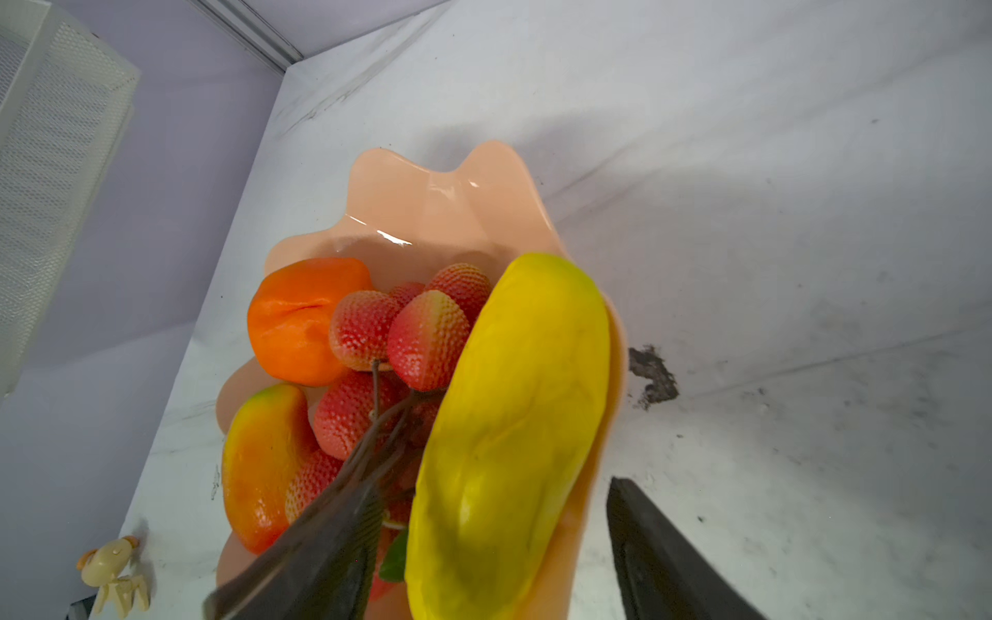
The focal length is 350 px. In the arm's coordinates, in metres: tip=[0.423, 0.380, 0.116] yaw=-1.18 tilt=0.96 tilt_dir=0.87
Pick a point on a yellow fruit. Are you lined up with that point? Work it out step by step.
Yellow fruit: pixel (515, 419)
Going straight down, the gripper lands at: (485, 498)
Gap right in the image ≈ 0.012 m
Gap up in the image ≈ 0.019 m
Image right, in the arm's axes = (cos(yaw), sin(yaw)) = (cos(-1.18), sin(-1.18)) = (0.381, -0.925)
Image up, in the arm's axes = (-sin(yaw), cos(yaw)) = (0.925, 0.381)
Move = gap right × image right + gap up × image up = 0.012 × (0.381, -0.925) + 0.019 × (0.925, 0.381) = (0.022, -0.004) m
Goal = tip + move = (0.423, 0.380) + (0.022, -0.004) = (0.445, 0.376) m
Length of the move = √(0.022² + (-0.004)²) = 0.022 m
Lined up (within 0.02 m)? 0.022 ≥ 0.02, so no
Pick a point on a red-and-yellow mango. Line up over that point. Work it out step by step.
Red-and-yellow mango: pixel (262, 456)
Going straight down, the gripper lands at: (485, 498)
Gap right in the image ≈ -0.142 m
Gap up in the image ≈ 0.005 m
Image right, in the arm's axes = (cos(yaw), sin(yaw)) = (cos(-1.18), sin(-1.18)) = (0.381, -0.925)
Image up, in the arm's axes = (-sin(yaw), cos(yaw)) = (0.925, 0.381)
Move = gap right × image right + gap up × image up = -0.142 × (0.381, -0.925) + 0.005 × (0.925, 0.381) = (-0.049, 0.133) m
Goal = tip + move = (0.423, 0.380) + (-0.049, 0.133) = (0.374, 0.513) m
Length of the move = √((-0.049)² + 0.133²) = 0.142 m
Already lined up (within 0.02 m)? 0.142 ≥ 0.02, so no
